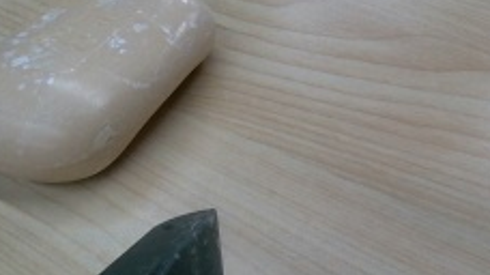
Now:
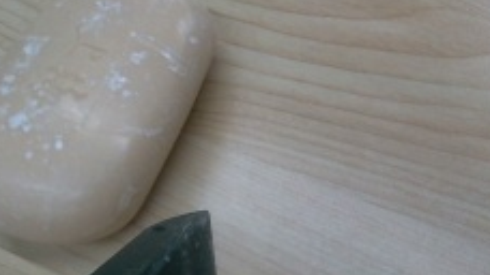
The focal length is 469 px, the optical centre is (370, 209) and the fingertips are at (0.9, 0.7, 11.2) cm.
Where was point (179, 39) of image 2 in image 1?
[179, 21]
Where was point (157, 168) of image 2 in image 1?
[139, 122]
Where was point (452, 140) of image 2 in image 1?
[423, 132]
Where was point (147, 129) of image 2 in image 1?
[135, 82]
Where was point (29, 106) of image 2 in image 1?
[33, 52]
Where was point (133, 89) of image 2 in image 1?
[130, 49]
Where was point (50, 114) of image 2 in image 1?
[50, 59]
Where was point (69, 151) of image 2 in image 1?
[58, 87]
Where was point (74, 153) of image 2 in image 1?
[62, 89]
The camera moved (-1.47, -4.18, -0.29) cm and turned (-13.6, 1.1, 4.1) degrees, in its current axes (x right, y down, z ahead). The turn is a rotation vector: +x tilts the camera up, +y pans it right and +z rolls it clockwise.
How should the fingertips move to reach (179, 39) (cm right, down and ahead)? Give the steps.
Match in image 1: (179, 21)
Lens distortion: small
Corrected for the turn = (179, 21) rotated by (13.6, -1.1, -4.1) degrees = (122, -110)
Disparity in y = -110 - 39 = -149 px
Pixels from centre = -110 - 209 = -319 px
Depth = (focal length * move down - pixels from centre * move ahead) / disparity = (469 * (-4.18) - (-319) * (-0.29)) / (-149) = (-1960.42 - 92.51) / (-149) = -2052.93 / (-149) = 13.8 cm
Right of the camera = (x - centre x) * depth / focal length = (179 - 370) * 13.8 / 469 = -5.6 cm
Down from the camera = (y - centre y) * depth / focal length = (39 - 209) * 13.8 / 469 = -5.0 cm
Offset = (right, down, depth) - fingertips = (-5.6, -5.0, 13.8) - (0.9, 0.7, 11.2) = (-6.5, -5.7, 2.6) cm
Between the fingers? no
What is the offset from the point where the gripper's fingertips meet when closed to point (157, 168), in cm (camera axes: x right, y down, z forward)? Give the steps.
Match in image 1: (139, 122)
Lens distortion: small
Corrected for the turn = (139, 122) rotated by (13.6, -1.1, -4.1) degrees = (100, 17)
Disparity in y = 17 - 168 = -151 px
Pixels from centre = 17 - 209 = -192 px
Depth = (focal length * move down - pixels from centre * move ahead) / disparity = (469 * (-4.18) - (-192) * (-0.29)) / (-151) = (-1960.42 - 55.68) / (-151) = -2016.1 / (-151) = 13.4 cm
Right of the camera = (x - centre x) * depth / focal length = (157 - 370) * 13.4 / 469 = -6.1 cm
Down from the camera = (y - centre y) * depth / focal length = (168 - 209) * 13.4 / 469 = -1.2 cm
Offset = (right, down, depth) - fingertips = (-6.1, -1.2, 13.4) - (0.9, 0.7, 11.2) = (-7.0, -1.9, 2.2) cm
Between the fingers? no
